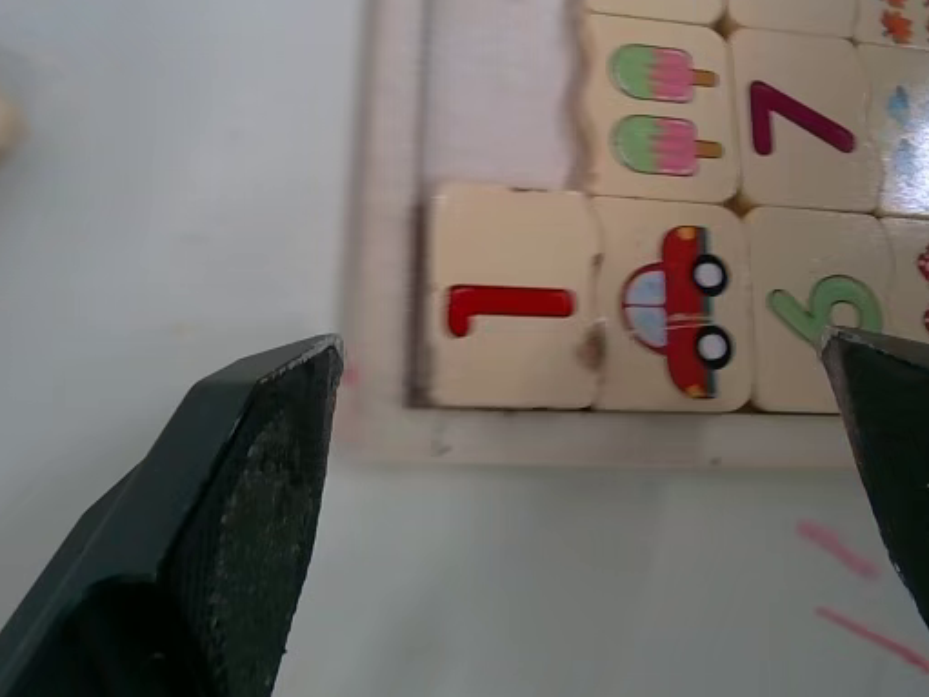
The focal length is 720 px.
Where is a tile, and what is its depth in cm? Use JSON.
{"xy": [673, 273], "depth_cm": 12.1}
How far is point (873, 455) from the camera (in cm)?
8.9
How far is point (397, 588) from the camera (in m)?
0.105
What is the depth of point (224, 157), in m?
0.116
